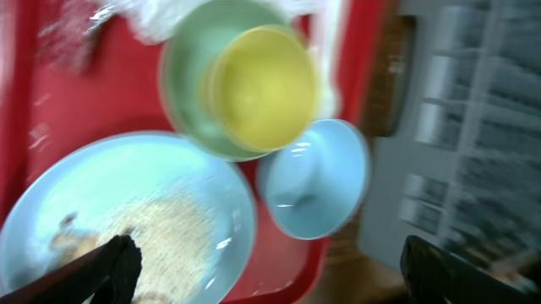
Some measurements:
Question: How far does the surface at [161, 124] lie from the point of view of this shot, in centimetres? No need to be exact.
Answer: 23 cm

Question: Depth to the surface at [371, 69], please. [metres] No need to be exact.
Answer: 0.33 m

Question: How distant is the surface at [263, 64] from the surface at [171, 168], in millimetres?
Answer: 115 mm

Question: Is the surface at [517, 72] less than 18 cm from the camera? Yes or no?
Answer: No

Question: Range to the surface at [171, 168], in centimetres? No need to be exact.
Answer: 23 cm

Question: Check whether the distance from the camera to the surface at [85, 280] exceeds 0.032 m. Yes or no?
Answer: Yes

